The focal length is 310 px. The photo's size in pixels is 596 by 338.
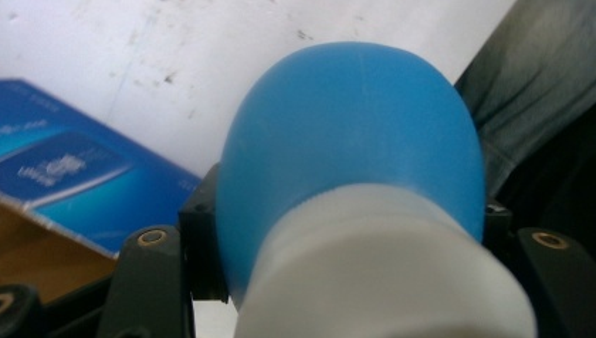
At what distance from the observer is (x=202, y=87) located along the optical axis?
12.68 inches

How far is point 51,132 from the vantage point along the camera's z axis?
26.9 cm

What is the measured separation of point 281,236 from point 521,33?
1.553 ft

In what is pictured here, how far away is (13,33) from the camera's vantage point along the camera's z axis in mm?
305

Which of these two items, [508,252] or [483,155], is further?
[483,155]

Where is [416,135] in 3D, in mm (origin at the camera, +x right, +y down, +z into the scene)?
(31, -9, 80)

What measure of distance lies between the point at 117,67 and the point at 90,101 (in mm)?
49

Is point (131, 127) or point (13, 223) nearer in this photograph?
point (13, 223)

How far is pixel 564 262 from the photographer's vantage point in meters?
0.074

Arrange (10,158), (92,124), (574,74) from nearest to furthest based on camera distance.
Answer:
(10,158), (92,124), (574,74)

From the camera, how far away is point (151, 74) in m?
0.318

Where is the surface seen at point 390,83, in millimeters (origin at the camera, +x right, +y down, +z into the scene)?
(26, -24, 85)

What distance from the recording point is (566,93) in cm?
39.6

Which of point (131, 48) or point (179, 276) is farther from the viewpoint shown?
point (131, 48)

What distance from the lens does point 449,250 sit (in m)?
0.056

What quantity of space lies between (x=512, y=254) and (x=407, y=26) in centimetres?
28.3

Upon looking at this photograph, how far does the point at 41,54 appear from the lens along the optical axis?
311mm

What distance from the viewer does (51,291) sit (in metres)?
0.252

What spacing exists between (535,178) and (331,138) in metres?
0.459

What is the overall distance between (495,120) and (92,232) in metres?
0.506

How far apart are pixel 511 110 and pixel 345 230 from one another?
1.589 ft

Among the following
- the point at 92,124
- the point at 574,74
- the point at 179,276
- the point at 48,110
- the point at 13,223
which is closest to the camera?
the point at 179,276

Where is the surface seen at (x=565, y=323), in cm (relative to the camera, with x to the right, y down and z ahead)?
(5.1, 2.9, 5.8)
